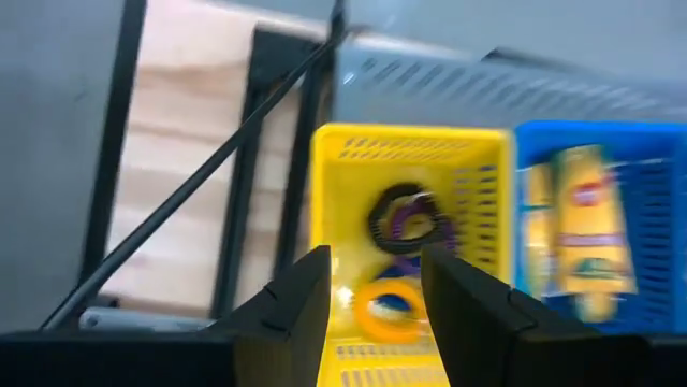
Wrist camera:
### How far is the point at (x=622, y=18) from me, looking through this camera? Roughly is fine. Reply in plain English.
Measured from the camera, the point at (x=622, y=18) is 41 centimetres away.

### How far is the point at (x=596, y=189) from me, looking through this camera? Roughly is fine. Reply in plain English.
Measured from the camera, the point at (x=596, y=189) is 26 centimetres away.

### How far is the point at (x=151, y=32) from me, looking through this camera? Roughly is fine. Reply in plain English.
Measured from the camera, the point at (x=151, y=32) is 36 centimetres away.

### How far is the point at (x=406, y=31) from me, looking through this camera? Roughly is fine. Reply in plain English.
Measured from the camera, the point at (x=406, y=31) is 38 centimetres away.

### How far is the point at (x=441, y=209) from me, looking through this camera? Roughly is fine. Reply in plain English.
Measured from the camera, the point at (x=441, y=209) is 25 centimetres away.

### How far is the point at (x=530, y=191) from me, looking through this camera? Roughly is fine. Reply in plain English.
Measured from the camera, the point at (x=530, y=191) is 26 centimetres away.

